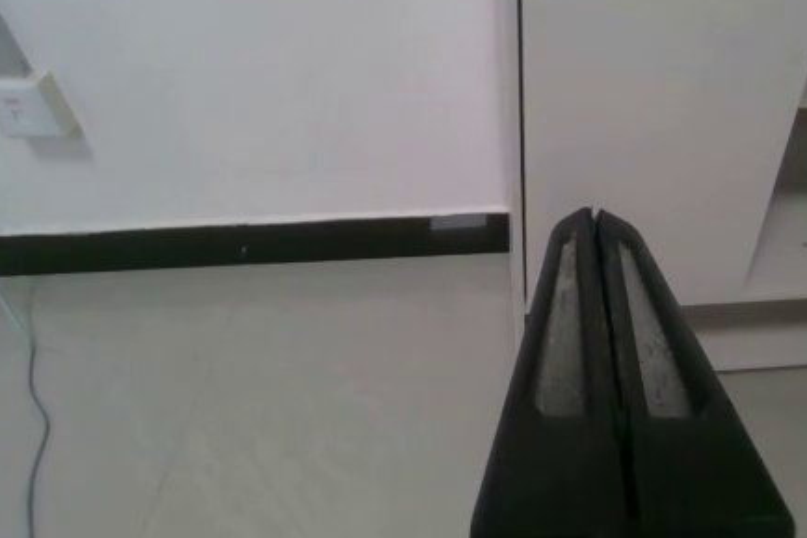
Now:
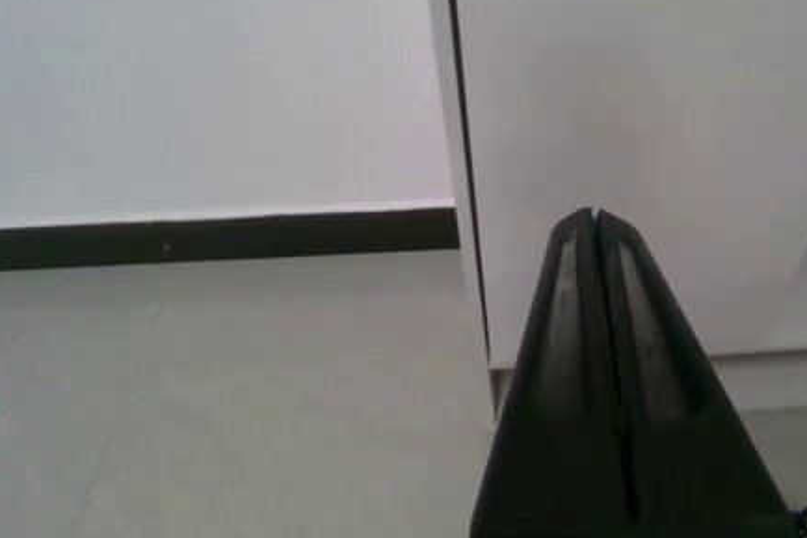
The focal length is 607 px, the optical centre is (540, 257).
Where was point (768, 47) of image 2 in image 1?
[721, 41]
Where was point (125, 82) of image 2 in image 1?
[236, 107]
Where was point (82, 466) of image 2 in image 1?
[179, 417]
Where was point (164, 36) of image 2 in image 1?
[273, 70]
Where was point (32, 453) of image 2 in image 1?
[137, 408]
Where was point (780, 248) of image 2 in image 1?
[743, 199]
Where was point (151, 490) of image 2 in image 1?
[239, 434]
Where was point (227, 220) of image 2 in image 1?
[299, 225]
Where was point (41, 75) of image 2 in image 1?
[174, 101]
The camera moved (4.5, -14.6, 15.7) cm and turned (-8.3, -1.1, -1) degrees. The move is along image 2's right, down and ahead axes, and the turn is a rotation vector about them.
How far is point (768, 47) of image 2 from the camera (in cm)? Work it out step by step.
In image 1: (721, 41)
Lens distortion: small
With the camera's turn undone = (721, 41) rotated by (8.3, 1.1, 1) degrees = (751, -62)
Shift in y = -62 - 47 = -109 px
Pixels from centre = -62 - 257 = -319 px
Depth = (focal length * move down - pixels from centre * move ahead) / shift = (607 * (-14.6) - (-319) * 15.7) / (-109) = (-8862.2 - (-5008.3)) / (-109) = -3853.9 / (-109) = 35.4 cm
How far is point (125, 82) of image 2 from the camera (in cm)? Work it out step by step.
In image 1: (236, 107)
Lens distortion: small
With the camera's turn undone = (236, 107) rotated by (8.3, 1.1, 1) degrees = (240, 6)
Shift in x = 240 - 125 = 115 px
Pixels from centre = 240 - 540 = -300 px
Depth = (focal length * move right - pixels from centre * move ahead) / shift = (607 * 4.5 - (-300) * 15.7) / 115 = (2731.5 - (-4710)) / 115 = 7441.5 / 115 = 64.7 cm
